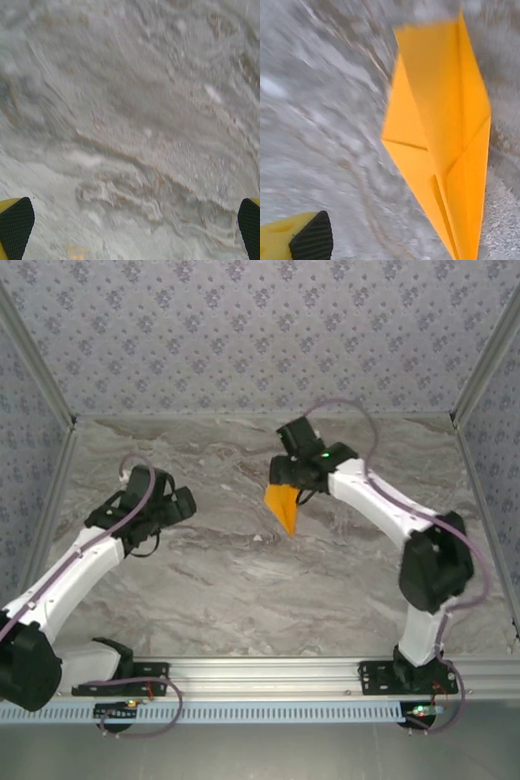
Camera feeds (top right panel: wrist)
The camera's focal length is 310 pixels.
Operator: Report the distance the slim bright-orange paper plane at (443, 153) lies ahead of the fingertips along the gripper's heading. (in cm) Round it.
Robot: 12 cm.
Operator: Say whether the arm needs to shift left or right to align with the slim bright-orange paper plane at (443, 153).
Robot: Right.
